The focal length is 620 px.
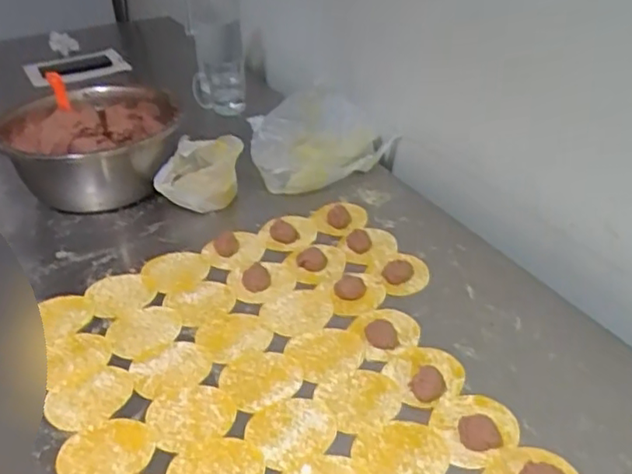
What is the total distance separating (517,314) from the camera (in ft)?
2.385

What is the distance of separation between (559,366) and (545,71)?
0.332 meters

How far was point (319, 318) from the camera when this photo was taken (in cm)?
73.9

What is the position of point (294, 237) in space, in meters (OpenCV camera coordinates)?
(-0.031, 0.001, 0.887)

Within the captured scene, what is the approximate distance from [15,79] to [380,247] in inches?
42.53

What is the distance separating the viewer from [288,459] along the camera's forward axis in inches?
22.93

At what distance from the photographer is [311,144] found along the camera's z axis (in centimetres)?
102.0

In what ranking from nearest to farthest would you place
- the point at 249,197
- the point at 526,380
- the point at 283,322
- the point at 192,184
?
1. the point at 526,380
2. the point at 283,322
3. the point at 192,184
4. the point at 249,197

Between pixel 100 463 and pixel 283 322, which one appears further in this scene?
pixel 283 322

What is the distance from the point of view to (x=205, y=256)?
838 millimetres

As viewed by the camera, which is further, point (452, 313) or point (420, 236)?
point (420, 236)

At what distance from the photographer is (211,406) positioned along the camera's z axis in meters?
0.634

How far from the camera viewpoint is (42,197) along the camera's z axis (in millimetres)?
963

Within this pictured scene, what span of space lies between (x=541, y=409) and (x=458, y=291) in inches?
7.27

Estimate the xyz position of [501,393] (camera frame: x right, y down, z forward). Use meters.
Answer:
(0.194, 0.164, 0.652)

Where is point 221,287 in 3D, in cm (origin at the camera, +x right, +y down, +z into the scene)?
(-11.9, 6.3, 78.6)

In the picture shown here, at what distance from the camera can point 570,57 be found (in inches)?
27.09

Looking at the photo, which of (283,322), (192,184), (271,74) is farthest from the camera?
(271,74)

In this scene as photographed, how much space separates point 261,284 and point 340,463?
279 mm

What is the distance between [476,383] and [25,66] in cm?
127.6

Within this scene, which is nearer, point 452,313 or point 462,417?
point 462,417

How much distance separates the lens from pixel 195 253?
840 millimetres

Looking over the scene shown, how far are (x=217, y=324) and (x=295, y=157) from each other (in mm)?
412
